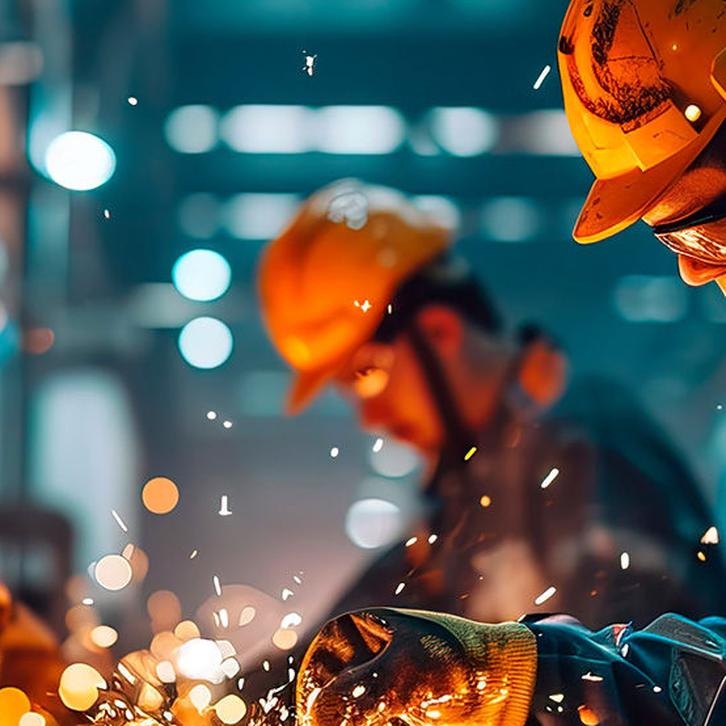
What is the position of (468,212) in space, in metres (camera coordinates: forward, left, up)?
(9.06, -0.79, 1.12)

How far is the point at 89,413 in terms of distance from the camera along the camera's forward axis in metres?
8.21

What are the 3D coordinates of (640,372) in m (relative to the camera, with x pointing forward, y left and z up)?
(10.13, -2.32, -0.08)

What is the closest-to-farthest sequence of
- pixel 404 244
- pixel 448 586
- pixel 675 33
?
1. pixel 675 33
2. pixel 448 586
3. pixel 404 244

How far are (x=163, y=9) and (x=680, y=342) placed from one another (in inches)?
194

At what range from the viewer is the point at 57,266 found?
8.15m

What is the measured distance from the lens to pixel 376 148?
27.5ft

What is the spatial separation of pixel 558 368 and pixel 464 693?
264 cm

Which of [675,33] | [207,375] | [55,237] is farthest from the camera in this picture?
[207,375]

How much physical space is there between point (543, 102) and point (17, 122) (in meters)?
3.38

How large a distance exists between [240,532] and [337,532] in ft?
3.13

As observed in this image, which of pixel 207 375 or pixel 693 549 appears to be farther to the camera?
pixel 207 375

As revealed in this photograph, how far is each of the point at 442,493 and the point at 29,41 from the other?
5.03 m

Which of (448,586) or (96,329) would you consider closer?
(448,586)

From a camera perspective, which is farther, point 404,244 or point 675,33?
point 404,244

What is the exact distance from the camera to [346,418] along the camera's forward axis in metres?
10.9

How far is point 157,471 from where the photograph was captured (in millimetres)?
8674

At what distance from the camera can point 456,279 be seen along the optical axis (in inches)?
182

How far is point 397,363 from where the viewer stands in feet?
14.3

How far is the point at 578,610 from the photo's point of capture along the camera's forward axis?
3.68 metres

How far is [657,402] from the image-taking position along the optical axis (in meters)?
10.4

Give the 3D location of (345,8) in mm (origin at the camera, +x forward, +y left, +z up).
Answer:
(7712, 111, 2235)

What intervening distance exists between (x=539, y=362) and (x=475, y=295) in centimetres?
43
